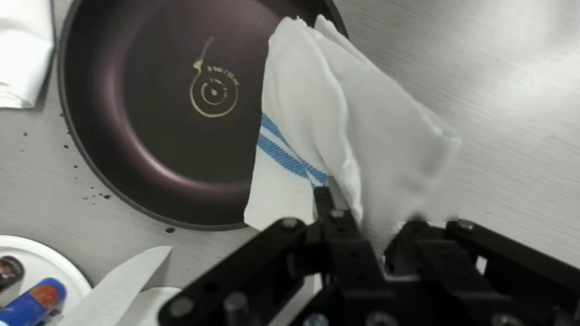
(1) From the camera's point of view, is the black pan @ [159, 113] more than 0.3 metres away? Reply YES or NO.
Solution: YES
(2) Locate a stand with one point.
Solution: not in frame
